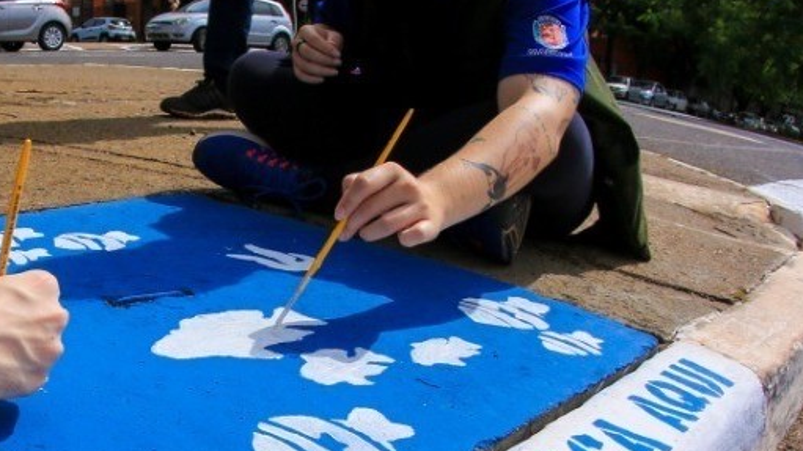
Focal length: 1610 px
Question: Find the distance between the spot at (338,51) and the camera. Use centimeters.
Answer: around 230.3 cm

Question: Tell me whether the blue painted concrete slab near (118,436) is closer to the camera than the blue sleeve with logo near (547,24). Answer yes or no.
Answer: yes

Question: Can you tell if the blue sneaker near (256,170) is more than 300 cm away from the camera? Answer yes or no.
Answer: no

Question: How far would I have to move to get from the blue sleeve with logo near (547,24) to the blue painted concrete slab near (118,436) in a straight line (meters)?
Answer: around 0.889 m

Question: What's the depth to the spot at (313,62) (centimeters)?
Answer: around 231.1 cm

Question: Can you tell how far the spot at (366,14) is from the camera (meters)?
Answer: around 2.348 m

